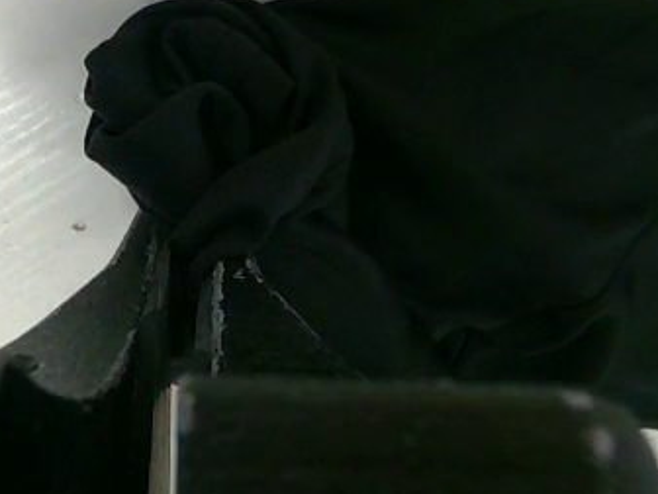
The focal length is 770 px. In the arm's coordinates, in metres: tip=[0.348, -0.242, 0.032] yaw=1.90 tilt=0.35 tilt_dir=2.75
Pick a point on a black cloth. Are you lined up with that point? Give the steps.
Black cloth: at (553, 153)
Going straight down, the gripper lands at: (180, 161)
Gap right in the picture ≈ 0.084 m
Gap up in the picture ≈ -0.004 m
Picture right, in the arm's axes = (cos(yaw), sin(yaw)) = (cos(1.90), sin(1.90)) = (-0.323, 0.946)
Picture up, in the arm's axes = (-sin(yaw), cos(yaw)) = (-0.946, -0.323)
Move = gap right · picture right + gap up · picture up = 0.084 · (-0.323, 0.946) + (-0.004) · (-0.946, -0.323) = (-0.023, 0.081) m
New position = tip + move = (0.348, -0.242) + (-0.023, 0.081) = (0.325, -0.161) m
Distance to move = √((-0.023)² + 0.081²) = 0.084 m
Lined up (within 0.02 m)? 0.084 ≥ 0.02, so no
